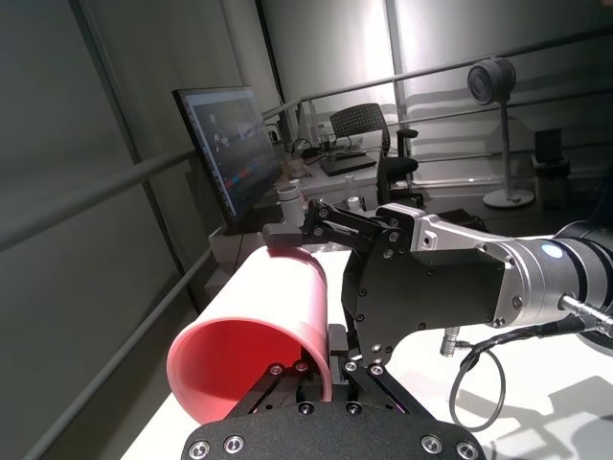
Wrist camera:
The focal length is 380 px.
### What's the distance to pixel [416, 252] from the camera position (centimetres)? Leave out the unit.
23.2

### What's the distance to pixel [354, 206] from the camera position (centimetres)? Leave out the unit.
107.9

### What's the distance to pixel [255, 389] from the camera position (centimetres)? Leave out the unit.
13.1

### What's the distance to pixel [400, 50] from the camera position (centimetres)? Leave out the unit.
271.6

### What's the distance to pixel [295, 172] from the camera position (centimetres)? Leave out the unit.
176.6

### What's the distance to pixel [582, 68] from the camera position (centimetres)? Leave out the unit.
242.1

